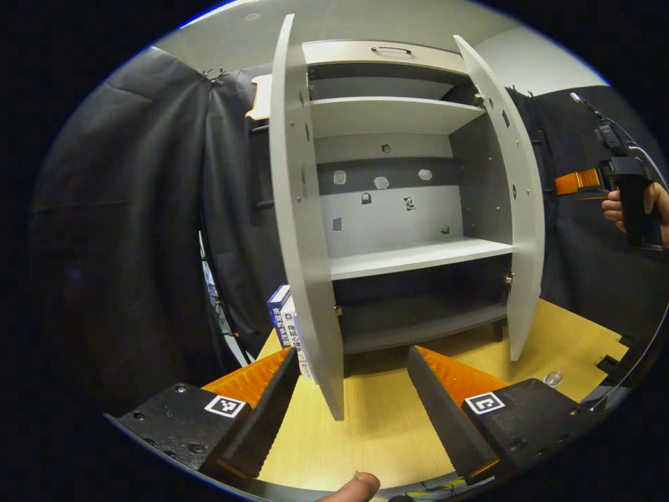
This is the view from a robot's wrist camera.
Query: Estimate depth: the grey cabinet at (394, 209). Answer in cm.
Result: 68.0
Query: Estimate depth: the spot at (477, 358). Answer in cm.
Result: 43.5
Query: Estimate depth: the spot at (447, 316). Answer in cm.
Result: 49.3
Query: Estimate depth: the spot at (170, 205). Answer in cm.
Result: 51.0
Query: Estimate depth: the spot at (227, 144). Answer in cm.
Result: 68.8
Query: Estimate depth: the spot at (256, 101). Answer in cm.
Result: 64.4
